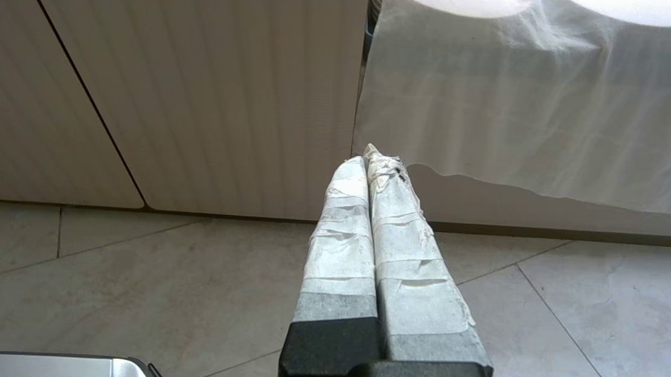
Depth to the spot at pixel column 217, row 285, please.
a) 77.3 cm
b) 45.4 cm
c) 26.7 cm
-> a) 77.3 cm
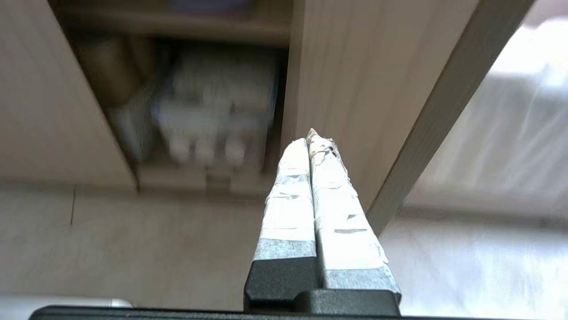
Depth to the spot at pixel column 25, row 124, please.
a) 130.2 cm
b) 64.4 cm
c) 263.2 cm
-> b) 64.4 cm
